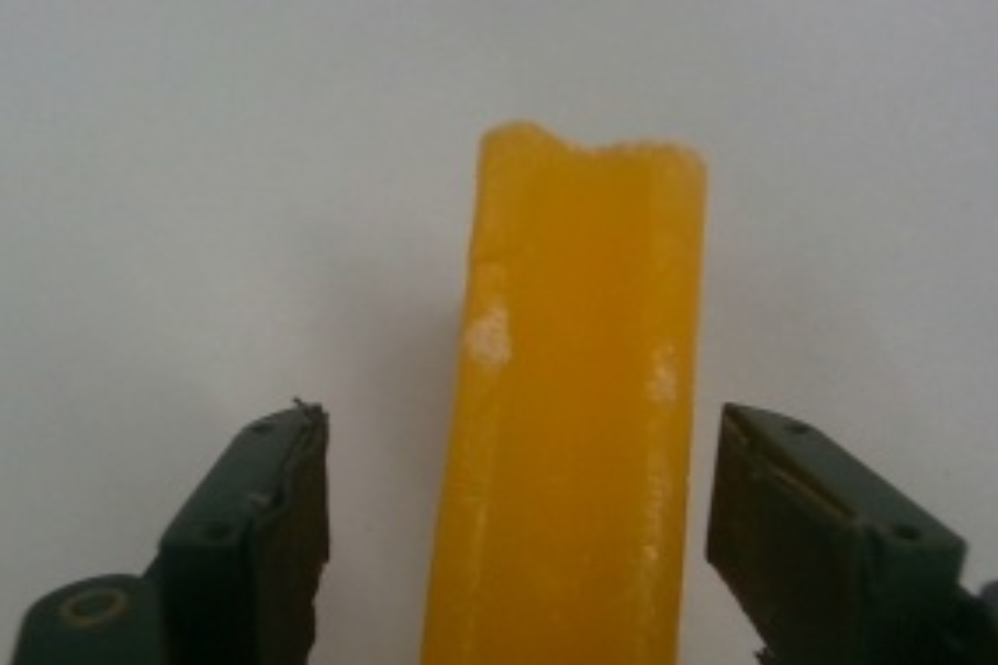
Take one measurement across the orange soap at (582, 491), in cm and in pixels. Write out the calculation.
Actual size ~ 2.7 cm
Edge pixels: (445, 479), (682, 500)
Size in the image = sqrt((682 - 445)**2 + (500 - 479)**2) = 238 px
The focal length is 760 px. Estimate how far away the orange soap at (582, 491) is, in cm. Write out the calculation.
Depth = focal length * actual size / size in the image = 760 * 2.7 / 238 = 8.6 cm
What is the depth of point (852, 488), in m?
0.076
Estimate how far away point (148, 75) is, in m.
0.169
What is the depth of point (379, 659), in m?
0.149
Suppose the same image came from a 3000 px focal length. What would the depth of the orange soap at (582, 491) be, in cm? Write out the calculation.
Depth = focal length * actual size / size in the image = 3000 * 2.7 / 238 = 34.0 cm
